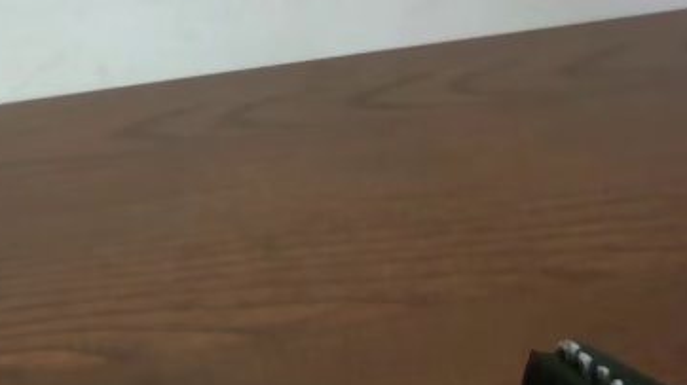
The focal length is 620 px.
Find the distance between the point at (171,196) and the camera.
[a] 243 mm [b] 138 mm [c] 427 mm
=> [c] 427 mm
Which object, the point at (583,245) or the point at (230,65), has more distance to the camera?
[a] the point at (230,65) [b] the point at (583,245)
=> [a] the point at (230,65)
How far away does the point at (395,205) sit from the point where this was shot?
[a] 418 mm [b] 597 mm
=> [a] 418 mm
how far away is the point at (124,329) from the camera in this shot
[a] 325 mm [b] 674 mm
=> [a] 325 mm
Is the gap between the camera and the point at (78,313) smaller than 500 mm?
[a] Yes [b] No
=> [a] Yes
